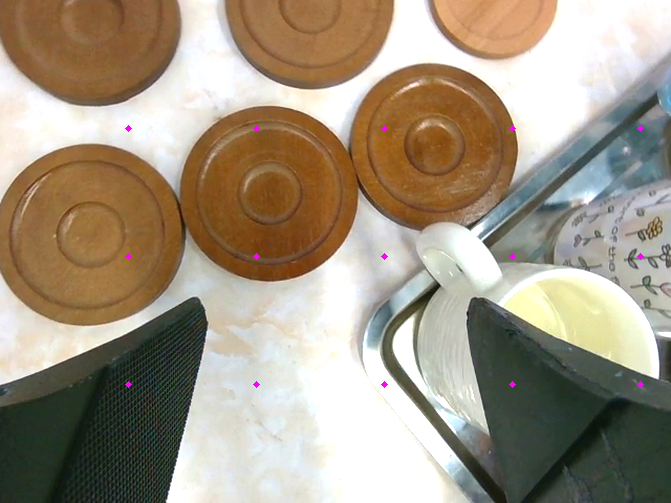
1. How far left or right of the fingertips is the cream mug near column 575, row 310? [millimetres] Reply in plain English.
For the cream mug near column 575, row 310: 129mm right.
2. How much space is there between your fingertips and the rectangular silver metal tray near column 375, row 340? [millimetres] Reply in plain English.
About 139mm.
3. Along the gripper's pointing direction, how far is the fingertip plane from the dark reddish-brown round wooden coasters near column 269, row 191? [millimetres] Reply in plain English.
129mm in the pointing direction.
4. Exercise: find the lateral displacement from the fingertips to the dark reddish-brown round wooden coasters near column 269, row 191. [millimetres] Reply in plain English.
It comes to 42mm left.
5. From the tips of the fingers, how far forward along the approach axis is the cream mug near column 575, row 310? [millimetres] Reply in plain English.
51mm from the fingertips.
